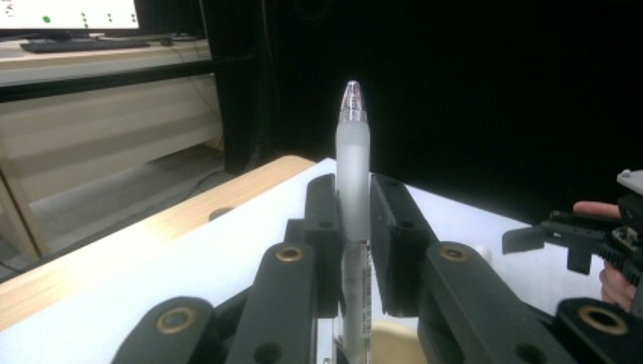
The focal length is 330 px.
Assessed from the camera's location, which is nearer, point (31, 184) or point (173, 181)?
point (31, 184)

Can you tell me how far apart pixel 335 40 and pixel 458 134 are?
0.527m

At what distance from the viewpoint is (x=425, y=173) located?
3.411 ft

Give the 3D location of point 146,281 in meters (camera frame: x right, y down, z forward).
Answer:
(-0.193, 0.109, 0.361)

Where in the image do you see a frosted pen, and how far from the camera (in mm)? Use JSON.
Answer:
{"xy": [352, 175], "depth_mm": 94}

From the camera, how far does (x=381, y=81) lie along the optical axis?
1.051 meters

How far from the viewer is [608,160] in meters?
0.738

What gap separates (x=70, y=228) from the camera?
4.665 feet

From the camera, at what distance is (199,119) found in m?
1.736

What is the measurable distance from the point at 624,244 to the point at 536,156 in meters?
0.629

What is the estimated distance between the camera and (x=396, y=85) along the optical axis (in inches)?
40.09

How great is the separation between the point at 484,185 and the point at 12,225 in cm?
159.7

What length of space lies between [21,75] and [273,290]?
138.1cm

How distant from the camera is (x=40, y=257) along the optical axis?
49.19 inches

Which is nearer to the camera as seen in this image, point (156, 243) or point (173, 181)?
point (156, 243)

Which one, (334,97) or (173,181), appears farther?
(173,181)

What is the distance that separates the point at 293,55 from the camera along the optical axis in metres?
1.289

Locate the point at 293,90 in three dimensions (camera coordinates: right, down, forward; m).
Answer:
(-0.117, -0.378, 1.354)
